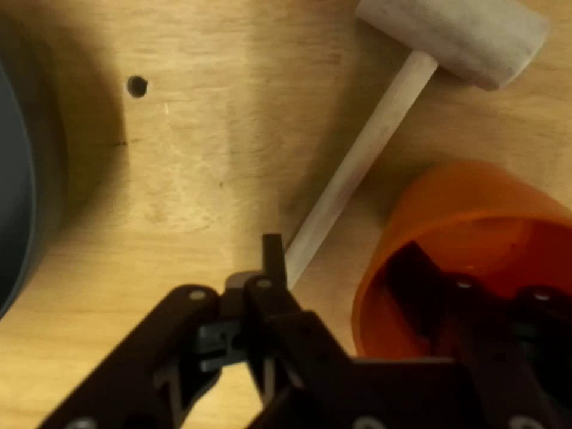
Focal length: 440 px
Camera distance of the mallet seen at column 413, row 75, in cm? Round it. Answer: Around 18 cm
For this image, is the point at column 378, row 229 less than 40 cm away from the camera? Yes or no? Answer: Yes
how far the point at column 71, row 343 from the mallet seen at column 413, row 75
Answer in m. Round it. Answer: Around 0.23 m
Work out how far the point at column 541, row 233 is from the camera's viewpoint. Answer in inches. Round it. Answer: Around 7 in
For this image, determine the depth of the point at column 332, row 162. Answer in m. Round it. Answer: Around 0.21 m
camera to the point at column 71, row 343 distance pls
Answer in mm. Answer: Around 244 mm
